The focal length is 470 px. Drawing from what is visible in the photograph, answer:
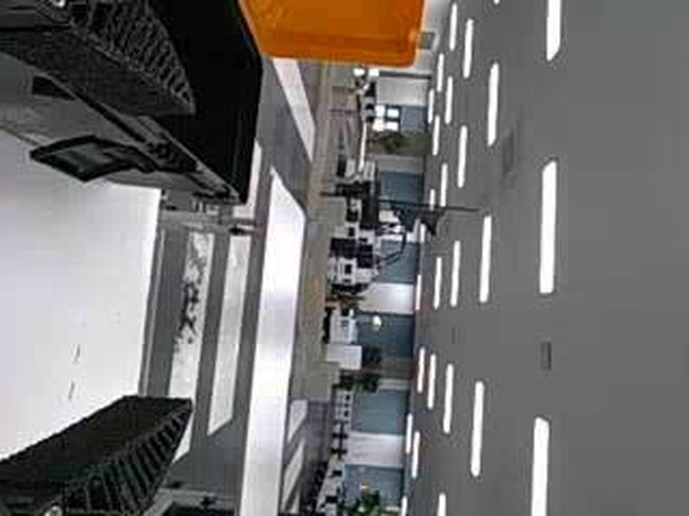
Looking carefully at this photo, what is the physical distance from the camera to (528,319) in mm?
4832

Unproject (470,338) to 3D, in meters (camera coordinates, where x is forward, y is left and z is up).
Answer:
(7.559, -2.070, -1.325)

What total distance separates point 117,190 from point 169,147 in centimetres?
22.2

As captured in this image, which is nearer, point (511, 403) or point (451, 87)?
point (511, 403)

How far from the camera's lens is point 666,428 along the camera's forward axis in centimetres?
244.0

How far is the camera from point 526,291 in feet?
16.270

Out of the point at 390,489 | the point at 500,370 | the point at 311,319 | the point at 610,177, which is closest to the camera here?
the point at 610,177

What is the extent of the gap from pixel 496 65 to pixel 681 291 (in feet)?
19.245

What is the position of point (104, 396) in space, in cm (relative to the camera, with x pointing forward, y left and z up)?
(54.5, 27.3, -15.8)

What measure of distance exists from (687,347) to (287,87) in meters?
4.194

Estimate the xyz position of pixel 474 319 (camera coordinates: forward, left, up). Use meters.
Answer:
(7.323, -2.075, -0.976)

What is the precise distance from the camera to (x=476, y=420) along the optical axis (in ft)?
21.329

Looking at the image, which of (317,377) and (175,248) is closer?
(175,248)

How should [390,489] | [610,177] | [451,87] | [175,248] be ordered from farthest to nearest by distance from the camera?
[390,489]
[451,87]
[610,177]
[175,248]

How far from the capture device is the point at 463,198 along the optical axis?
8889mm

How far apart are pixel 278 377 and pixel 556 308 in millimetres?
3291

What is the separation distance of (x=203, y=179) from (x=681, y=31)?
3.296 metres

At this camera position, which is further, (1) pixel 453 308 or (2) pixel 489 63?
(1) pixel 453 308

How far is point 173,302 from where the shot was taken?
2525mm

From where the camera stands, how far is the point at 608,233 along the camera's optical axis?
10.781 ft

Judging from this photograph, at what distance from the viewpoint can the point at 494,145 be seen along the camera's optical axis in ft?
22.613

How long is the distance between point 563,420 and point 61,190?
418.4 cm

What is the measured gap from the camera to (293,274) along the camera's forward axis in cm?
173.3
